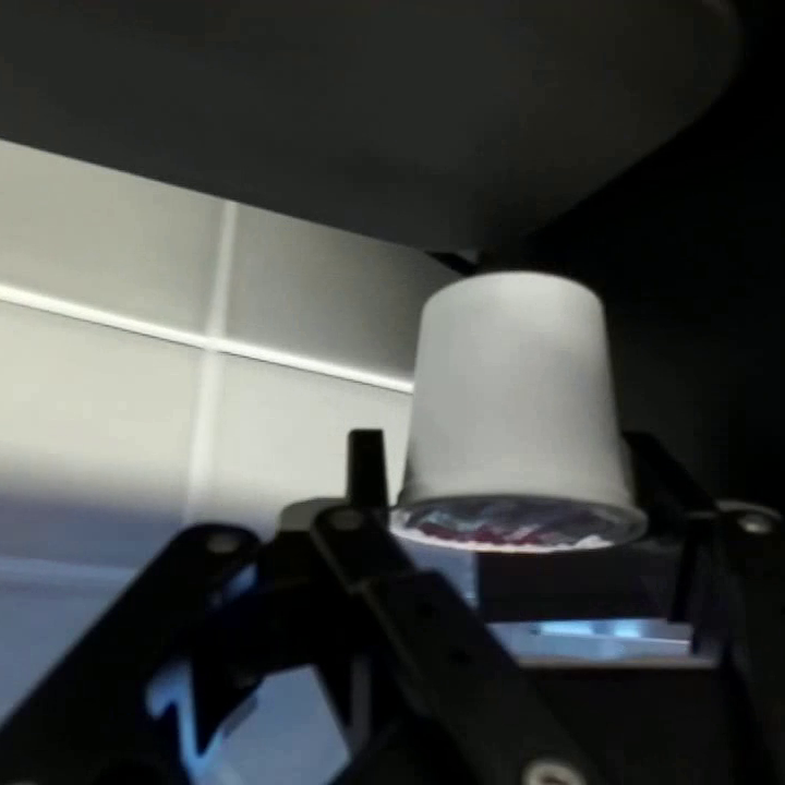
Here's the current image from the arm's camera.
Any idea how wide the coffee pod at <517, 381> is?
a. 2.6 cm b. 4.0 cm
b
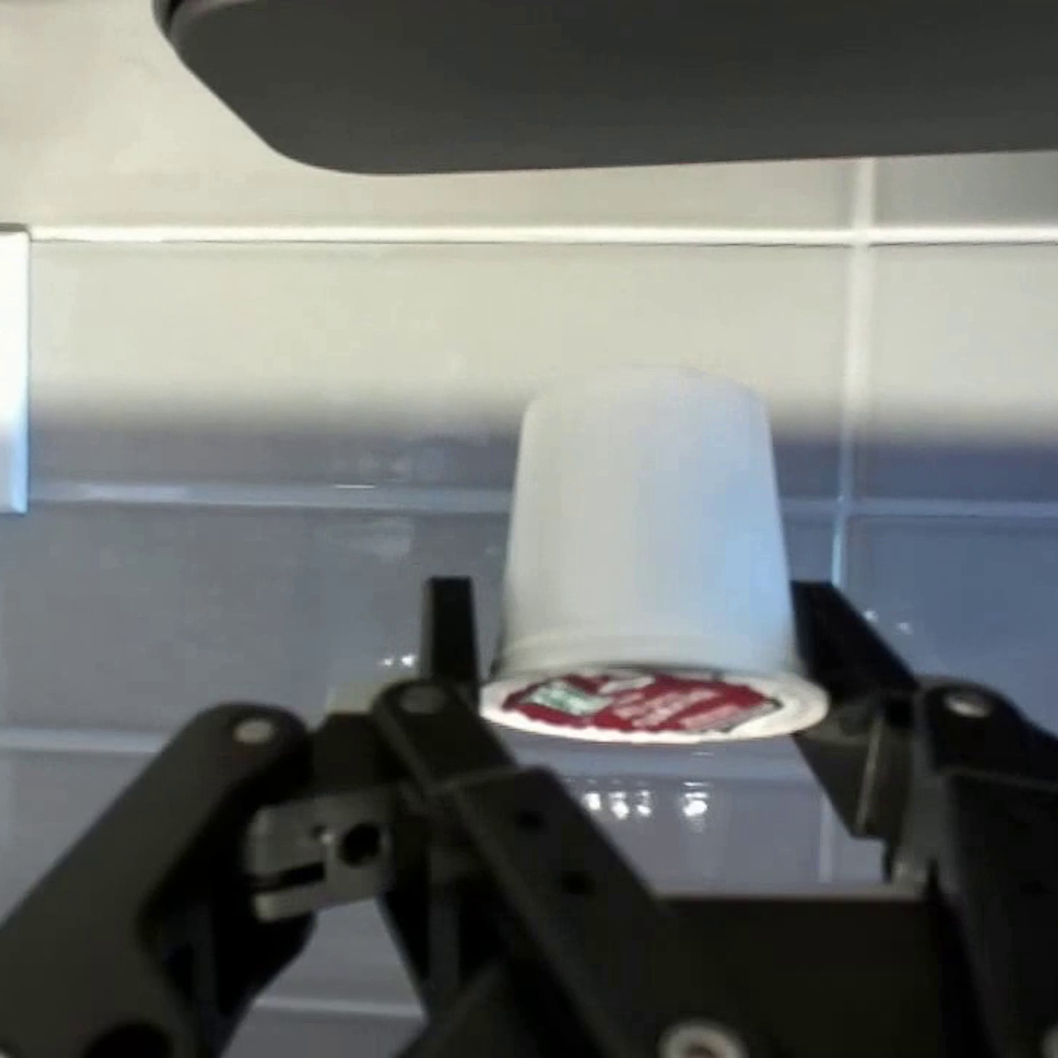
Any idea how wide the white coffee pod at <648, 513> is?
a. 4.1 cm b. 8.9 cm c. 6.1 cm
a
